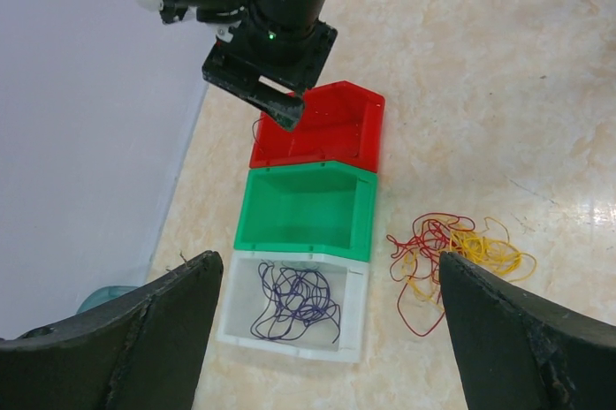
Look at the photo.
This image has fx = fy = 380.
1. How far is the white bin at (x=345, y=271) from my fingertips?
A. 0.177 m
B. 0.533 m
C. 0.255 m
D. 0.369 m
D. 0.369 m
